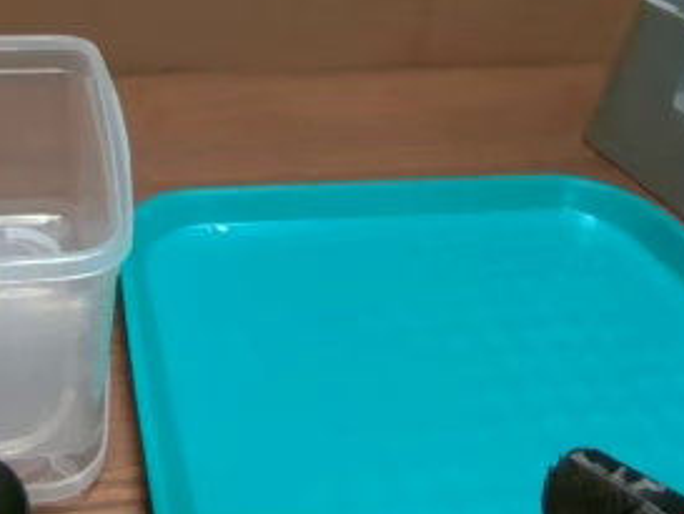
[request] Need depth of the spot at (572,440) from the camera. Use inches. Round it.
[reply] The spot at (572,440) sits 14 in from the camera.
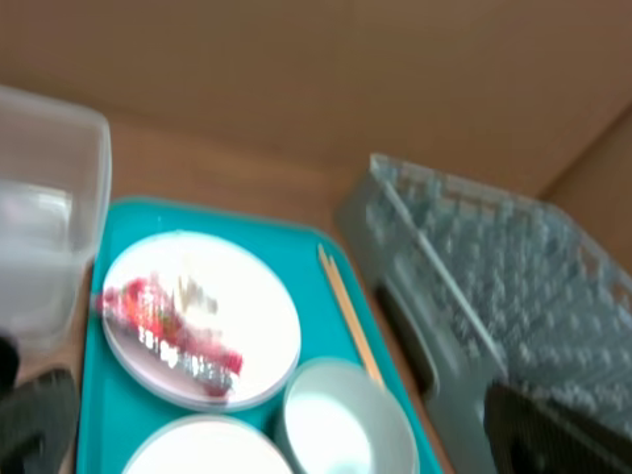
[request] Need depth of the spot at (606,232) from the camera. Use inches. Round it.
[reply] The spot at (606,232) sits 37 in from the camera.
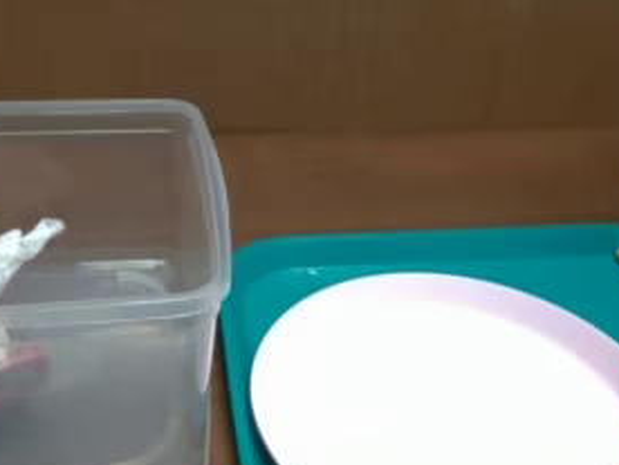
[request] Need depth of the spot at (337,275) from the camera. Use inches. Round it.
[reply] The spot at (337,275) sits 17 in from the camera.
